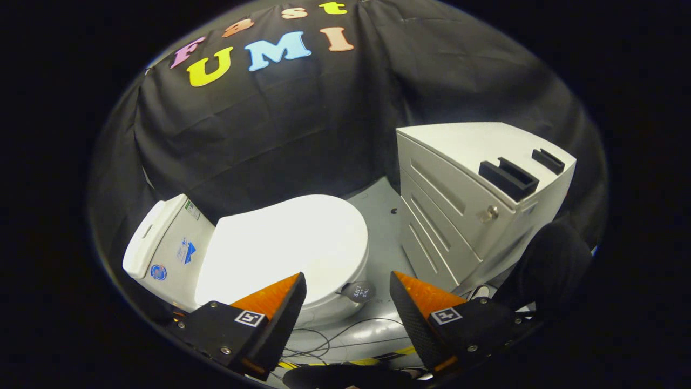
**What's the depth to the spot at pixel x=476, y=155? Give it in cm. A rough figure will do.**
24 cm

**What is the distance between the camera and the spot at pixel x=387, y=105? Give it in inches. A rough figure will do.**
38 in

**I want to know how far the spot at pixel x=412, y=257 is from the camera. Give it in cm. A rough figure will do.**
58 cm

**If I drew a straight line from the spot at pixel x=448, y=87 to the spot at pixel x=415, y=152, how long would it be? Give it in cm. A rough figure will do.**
64 cm

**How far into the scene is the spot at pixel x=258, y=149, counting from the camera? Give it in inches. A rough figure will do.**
33 in

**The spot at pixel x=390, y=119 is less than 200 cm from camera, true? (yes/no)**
yes

